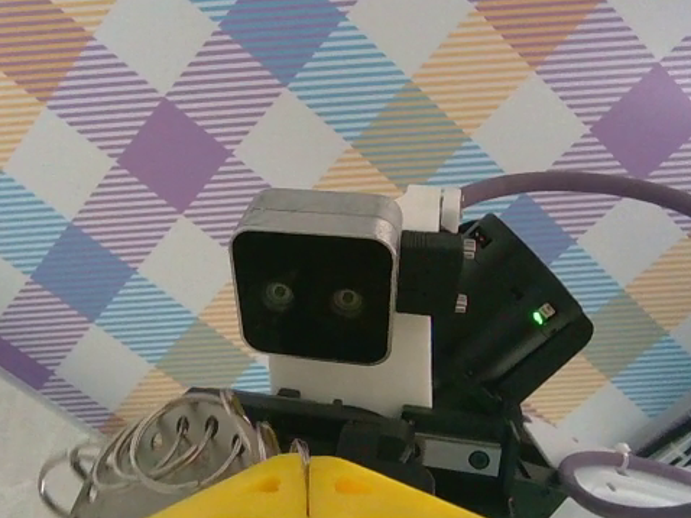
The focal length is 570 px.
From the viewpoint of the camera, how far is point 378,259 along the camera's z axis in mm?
141

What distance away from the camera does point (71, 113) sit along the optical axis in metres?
0.565

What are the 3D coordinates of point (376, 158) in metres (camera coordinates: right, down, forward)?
(0.032, -0.105, 0.605)

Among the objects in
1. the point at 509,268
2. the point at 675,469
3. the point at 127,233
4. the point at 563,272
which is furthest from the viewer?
the point at 563,272

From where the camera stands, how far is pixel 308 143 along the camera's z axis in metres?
0.594

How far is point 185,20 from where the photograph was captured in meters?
0.544

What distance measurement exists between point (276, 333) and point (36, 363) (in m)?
0.623

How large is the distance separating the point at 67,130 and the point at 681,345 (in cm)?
74.9

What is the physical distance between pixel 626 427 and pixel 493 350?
2.082 feet

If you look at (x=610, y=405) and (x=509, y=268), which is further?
(x=610, y=405)

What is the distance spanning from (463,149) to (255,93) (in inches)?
8.80

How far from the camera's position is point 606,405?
2.420 ft

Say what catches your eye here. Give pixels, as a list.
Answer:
- keyring (146, 463)

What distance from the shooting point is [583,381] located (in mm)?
722

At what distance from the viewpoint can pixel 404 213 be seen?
0.497ft

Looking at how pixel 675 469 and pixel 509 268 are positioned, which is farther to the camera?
pixel 675 469

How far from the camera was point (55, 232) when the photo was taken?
0.606 m

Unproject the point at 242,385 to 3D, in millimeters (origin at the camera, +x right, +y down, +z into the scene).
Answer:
(-128, 156, 689)
